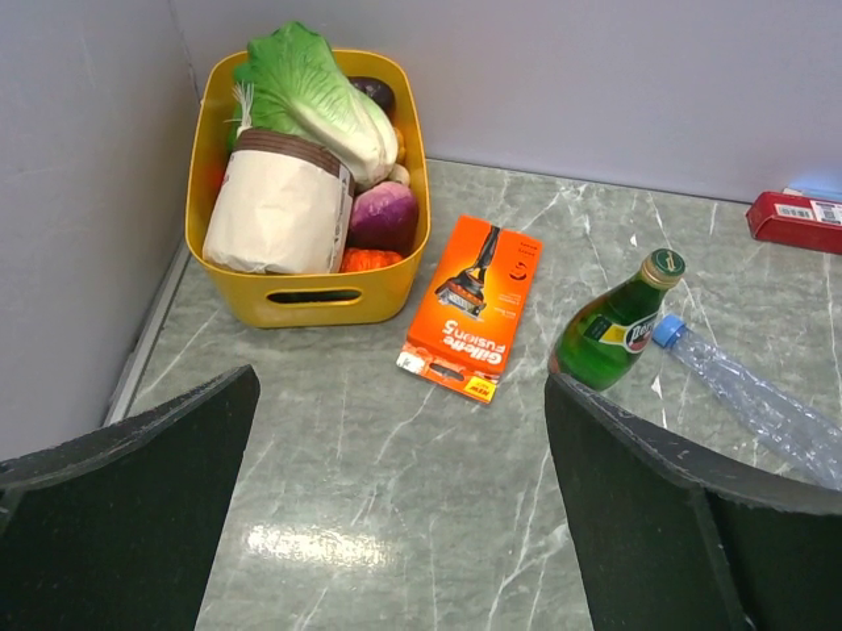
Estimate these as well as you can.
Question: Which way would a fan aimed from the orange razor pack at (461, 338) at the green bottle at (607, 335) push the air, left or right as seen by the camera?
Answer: right

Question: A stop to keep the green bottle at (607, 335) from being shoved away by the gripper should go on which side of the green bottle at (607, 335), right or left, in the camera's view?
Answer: right

